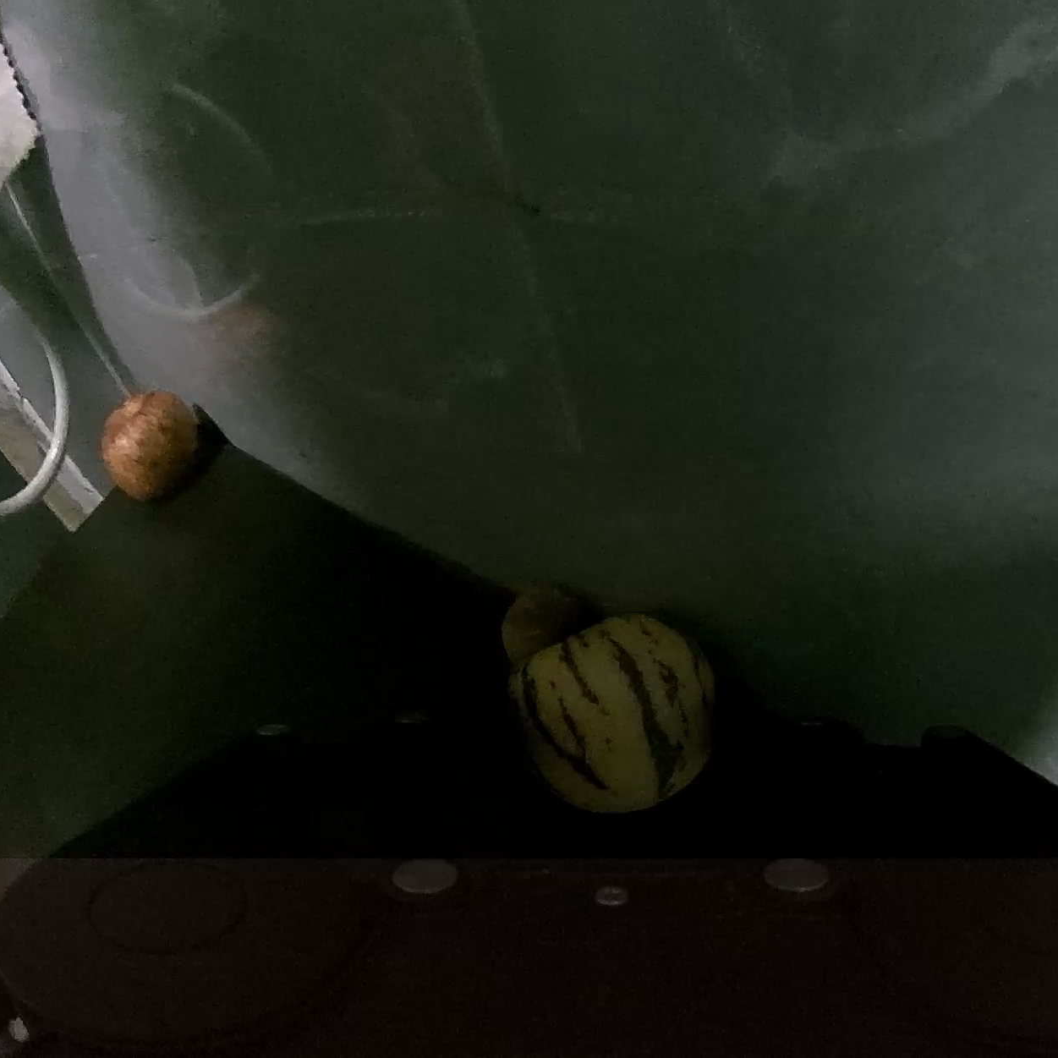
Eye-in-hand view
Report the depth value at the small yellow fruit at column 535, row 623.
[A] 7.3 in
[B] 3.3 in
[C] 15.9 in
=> A
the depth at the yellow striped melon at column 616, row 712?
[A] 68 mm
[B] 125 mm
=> B
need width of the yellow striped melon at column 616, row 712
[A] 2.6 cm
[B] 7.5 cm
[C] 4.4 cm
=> C
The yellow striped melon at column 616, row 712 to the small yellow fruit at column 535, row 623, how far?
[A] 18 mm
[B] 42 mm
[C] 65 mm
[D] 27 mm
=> C
